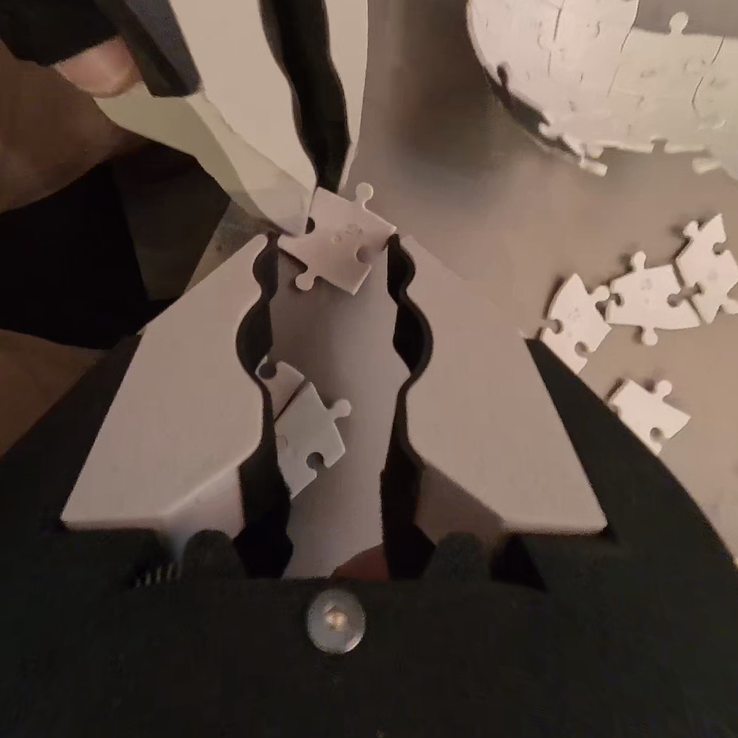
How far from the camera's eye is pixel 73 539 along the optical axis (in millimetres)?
62

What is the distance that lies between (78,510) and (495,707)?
0.172 feet

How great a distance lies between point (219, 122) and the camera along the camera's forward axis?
0.304 ft

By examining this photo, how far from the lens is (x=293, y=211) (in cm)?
12.7

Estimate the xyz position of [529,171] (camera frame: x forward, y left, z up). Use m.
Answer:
(0.175, -0.059, 0.074)

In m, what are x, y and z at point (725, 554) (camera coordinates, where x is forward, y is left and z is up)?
(0.068, -0.043, -0.022)

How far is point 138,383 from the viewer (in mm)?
81

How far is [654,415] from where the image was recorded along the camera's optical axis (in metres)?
0.192

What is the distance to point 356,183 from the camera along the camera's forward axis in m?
0.157

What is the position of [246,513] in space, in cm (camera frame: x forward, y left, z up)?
(7.6, 1.9, -2.1)

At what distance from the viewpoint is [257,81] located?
0.095 m

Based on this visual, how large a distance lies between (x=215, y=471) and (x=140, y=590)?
0.018 m

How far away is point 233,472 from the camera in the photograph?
70 millimetres

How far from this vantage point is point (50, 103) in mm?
202
